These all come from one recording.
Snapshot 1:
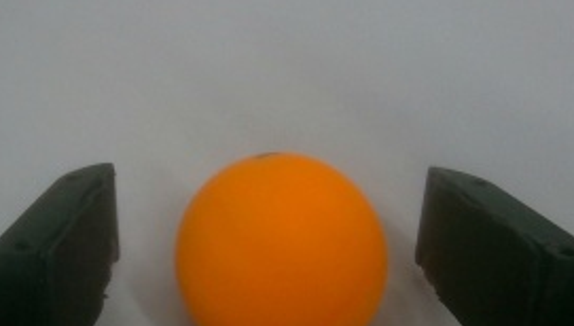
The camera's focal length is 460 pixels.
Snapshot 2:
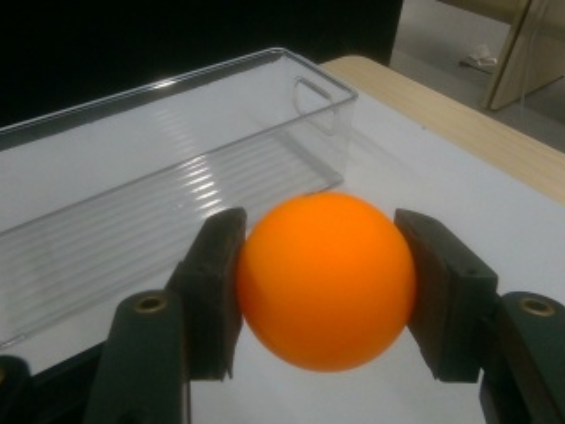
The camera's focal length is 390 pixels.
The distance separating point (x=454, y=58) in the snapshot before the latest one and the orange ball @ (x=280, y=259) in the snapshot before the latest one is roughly 0.11 m.
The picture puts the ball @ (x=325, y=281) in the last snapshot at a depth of 0.07 m.
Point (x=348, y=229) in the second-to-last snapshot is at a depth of 0.08 m.
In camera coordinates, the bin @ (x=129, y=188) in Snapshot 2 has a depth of 0.19 m.
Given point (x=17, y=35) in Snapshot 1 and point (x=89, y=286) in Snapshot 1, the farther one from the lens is point (x=17, y=35) in Snapshot 1.
